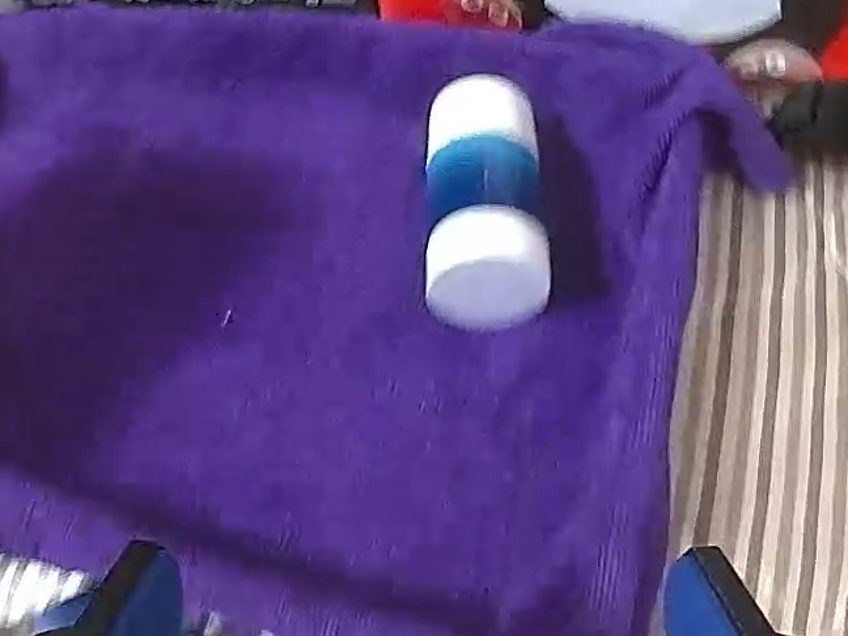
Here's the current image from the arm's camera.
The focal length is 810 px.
Grasp planning: width of the white cap at column 484, row 263? Use m. No need to be exact. Digits only.
0.03

distance from camera to the purple towel at column 149, row 316? Use m. No need to be exact. Digits only.
0.26

Kindly provide the distance between the white cap at column 484, row 263 and the purple towel at column 149, row 316. Use m. No need to be exact. Digits only.
0.12

Quick one: depth of the white cap at column 484, row 263? Use m. No need to be exact. Digits only.
0.22

